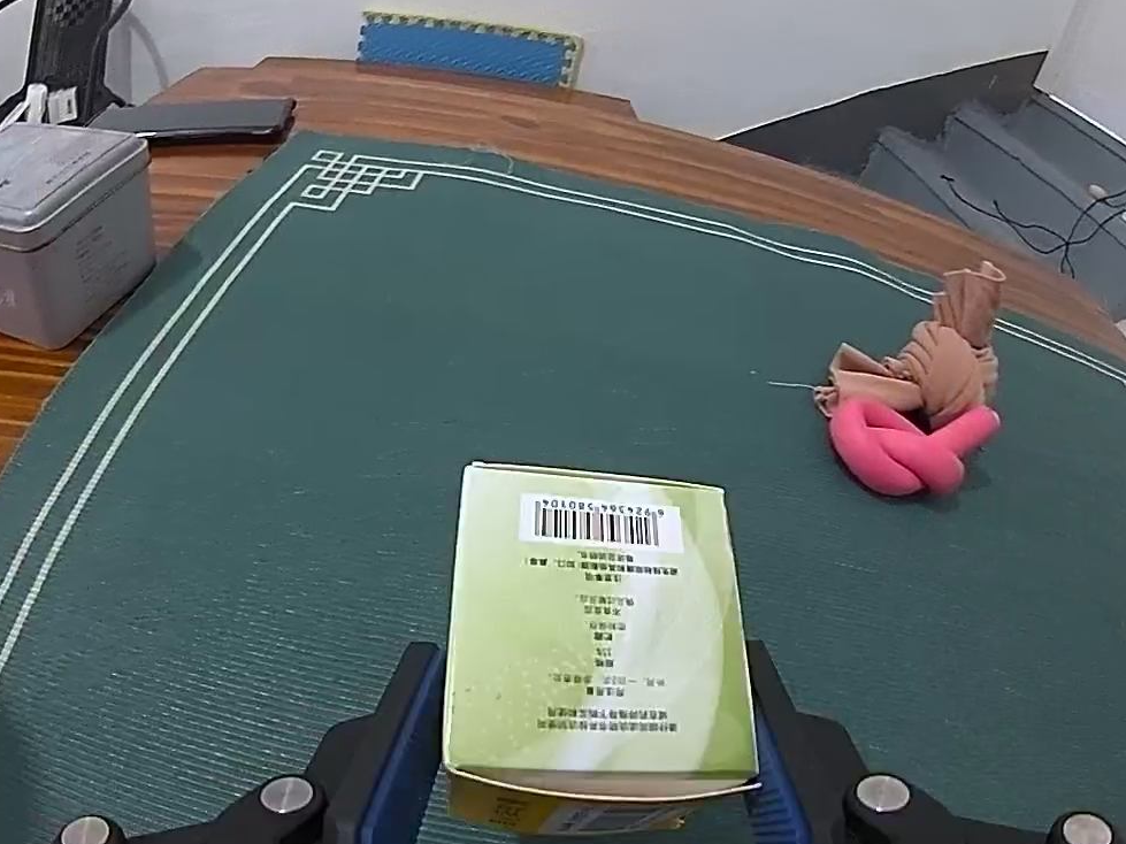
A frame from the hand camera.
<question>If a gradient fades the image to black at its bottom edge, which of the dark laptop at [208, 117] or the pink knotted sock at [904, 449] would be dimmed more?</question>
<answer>the pink knotted sock</answer>
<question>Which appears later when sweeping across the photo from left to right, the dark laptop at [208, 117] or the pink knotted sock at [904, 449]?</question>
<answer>the pink knotted sock</answer>
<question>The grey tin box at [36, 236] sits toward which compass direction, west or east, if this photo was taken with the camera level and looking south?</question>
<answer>east</answer>
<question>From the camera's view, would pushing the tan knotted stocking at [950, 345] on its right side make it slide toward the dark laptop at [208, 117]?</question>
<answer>yes</answer>
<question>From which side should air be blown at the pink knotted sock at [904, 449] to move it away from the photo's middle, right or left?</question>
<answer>left</answer>
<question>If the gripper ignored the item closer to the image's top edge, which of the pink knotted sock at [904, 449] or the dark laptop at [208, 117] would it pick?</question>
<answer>the pink knotted sock</answer>
